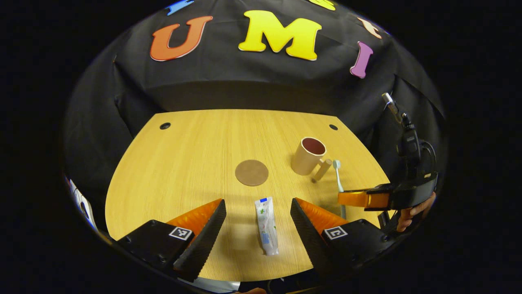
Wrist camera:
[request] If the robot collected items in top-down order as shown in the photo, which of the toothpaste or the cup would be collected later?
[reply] the toothpaste
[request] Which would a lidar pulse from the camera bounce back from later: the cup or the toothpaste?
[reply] the cup
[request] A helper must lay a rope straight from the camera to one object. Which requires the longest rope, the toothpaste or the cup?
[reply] the cup
